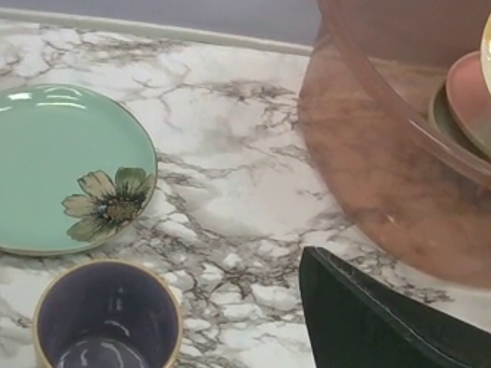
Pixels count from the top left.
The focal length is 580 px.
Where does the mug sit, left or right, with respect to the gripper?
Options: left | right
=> left
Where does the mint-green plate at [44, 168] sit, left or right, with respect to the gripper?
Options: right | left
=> left
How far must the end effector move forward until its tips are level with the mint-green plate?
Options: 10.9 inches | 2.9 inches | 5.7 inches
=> 10.9 inches
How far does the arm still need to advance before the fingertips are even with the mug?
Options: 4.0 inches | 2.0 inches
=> 4.0 inches
